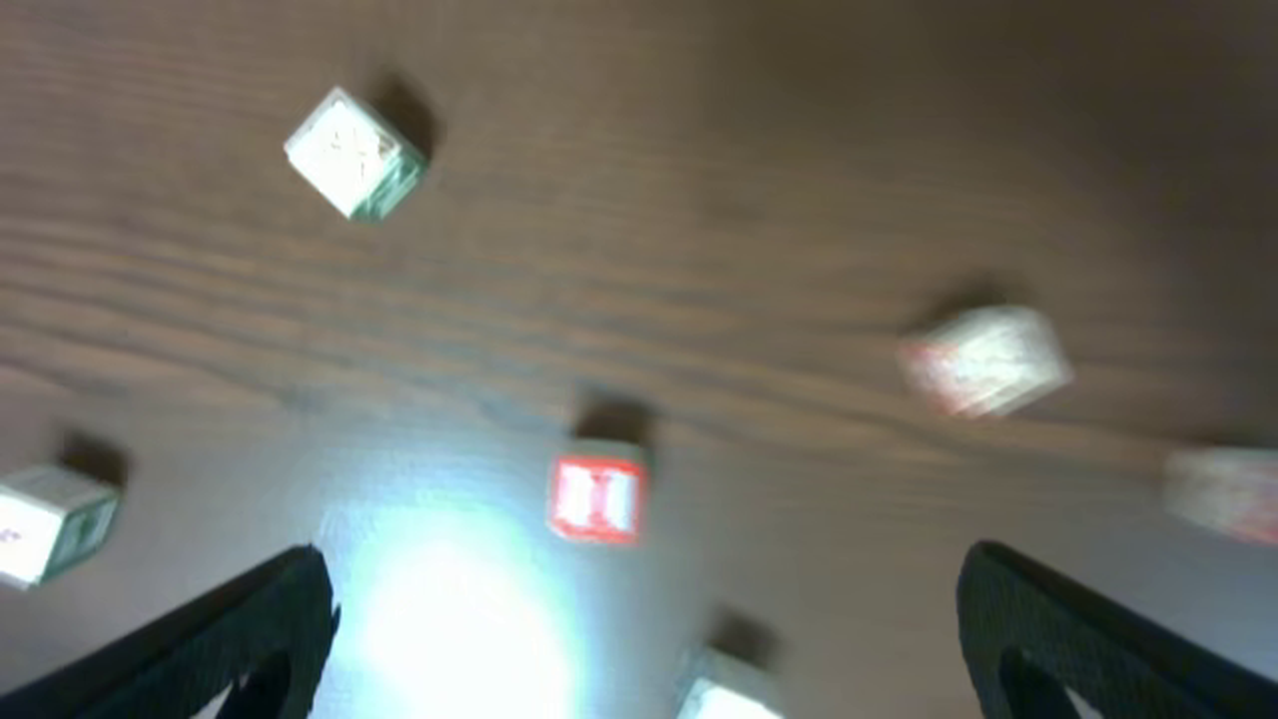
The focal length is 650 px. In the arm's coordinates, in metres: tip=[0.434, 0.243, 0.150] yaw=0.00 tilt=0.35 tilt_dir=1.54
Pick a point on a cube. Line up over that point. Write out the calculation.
Cube: at (348, 150)
Where the gripper would land: (629, 410)
Error right in the image ≈ -0.101 m
Error up in the image ≈ 0.097 m
Image right, in the arm's axes = (cos(yaw), sin(yaw)) = (cos(0.00), sin(0.00)) = (1.000, 0.000)
Image up, in the arm's axes = (-sin(yaw), cos(yaw)) = (0.000, 1.000)
Move = error right × image right + error up × image up = -0.101 × (1.000, 0.000) + 0.097 × (0.000, 1.000) = (-0.101, 0.097) m
Target = tip + move = (0.434, 0.243) + (-0.101, 0.097) = (0.333, 0.340) m
Distance to move = √((-0.101)² + 0.097²) = 0.140 m
Already lined up (within 0.02 m)? 0.140 ≥ 0.02, so no
